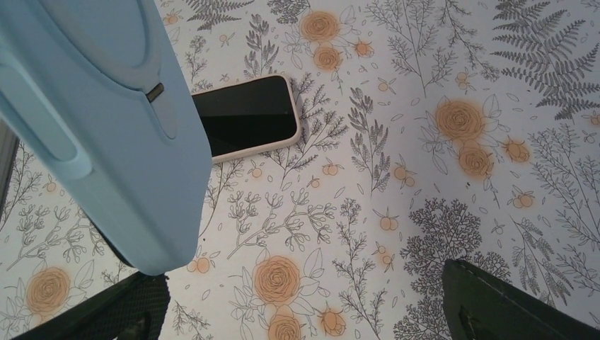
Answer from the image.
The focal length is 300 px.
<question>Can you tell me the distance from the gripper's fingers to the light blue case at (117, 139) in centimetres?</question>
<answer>6.6</answer>
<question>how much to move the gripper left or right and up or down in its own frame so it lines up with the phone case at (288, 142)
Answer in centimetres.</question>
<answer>left by 1.9; down by 2.3</answer>
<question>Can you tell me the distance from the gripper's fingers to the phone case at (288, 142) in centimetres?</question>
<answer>19.5</answer>
